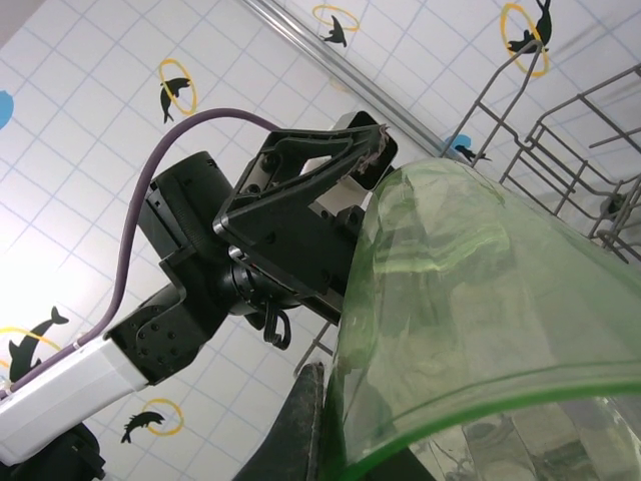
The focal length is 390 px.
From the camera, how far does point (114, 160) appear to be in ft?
2.426

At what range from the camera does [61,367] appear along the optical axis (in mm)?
319

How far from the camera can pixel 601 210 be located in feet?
1.584

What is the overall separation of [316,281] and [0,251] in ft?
2.506

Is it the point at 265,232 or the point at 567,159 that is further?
the point at 567,159

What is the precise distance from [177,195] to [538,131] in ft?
1.864

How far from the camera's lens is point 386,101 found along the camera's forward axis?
31.15 inches

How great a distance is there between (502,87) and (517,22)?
0.114m

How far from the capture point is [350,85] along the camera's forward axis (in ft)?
2.585

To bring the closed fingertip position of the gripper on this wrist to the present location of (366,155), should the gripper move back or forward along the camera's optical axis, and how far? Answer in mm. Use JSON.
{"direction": "forward", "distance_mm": 63}

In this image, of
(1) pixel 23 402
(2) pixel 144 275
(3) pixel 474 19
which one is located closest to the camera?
(1) pixel 23 402

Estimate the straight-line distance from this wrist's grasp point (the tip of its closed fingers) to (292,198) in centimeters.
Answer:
9.5

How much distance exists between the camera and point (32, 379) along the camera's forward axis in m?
0.339

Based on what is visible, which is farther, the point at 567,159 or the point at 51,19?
the point at 51,19

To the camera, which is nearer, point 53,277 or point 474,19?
point 474,19

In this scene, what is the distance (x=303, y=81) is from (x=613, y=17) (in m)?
0.531

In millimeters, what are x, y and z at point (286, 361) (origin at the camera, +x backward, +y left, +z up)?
(-777, 74, -238)

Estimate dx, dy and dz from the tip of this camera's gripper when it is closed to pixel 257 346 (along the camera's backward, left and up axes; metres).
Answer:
(-0.674, 0.132, -0.171)

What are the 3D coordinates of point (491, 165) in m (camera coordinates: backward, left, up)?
(-0.770, -0.329, 0.148)

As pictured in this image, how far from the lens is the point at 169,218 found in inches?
10.71

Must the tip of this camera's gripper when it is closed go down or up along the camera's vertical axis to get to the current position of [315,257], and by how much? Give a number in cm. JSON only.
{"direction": "up", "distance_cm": 2.6}

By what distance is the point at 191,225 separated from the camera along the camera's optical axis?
0.269m

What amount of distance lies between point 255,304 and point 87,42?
29.35 inches

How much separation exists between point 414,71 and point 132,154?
0.542 metres

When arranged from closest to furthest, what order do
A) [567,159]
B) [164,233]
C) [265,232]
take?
[265,232]
[164,233]
[567,159]

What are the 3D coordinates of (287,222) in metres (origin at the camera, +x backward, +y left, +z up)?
(-0.213, 0.020, 0.010)

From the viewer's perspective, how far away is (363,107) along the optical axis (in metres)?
0.817
